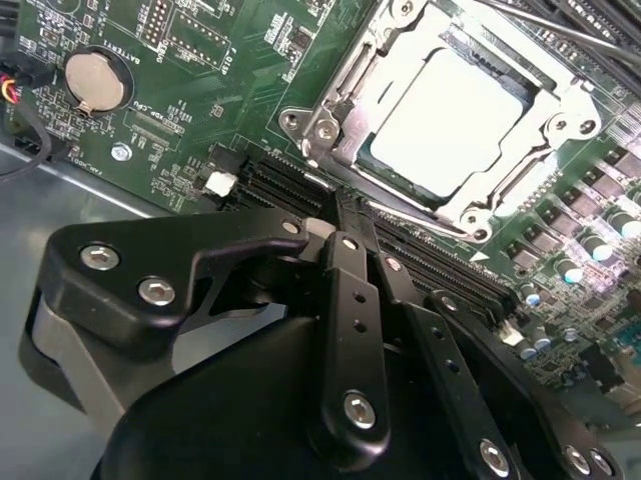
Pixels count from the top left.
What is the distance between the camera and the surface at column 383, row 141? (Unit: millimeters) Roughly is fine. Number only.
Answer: 144
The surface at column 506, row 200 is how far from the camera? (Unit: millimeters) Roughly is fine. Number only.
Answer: 157
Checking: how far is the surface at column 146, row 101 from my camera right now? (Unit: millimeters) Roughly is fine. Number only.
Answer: 146
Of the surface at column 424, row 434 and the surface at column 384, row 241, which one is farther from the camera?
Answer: surface at column 384, row 241
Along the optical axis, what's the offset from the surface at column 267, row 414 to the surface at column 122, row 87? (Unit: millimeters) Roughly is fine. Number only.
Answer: 76
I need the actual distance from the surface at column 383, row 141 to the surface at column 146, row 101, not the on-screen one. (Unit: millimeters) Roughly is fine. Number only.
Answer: 88
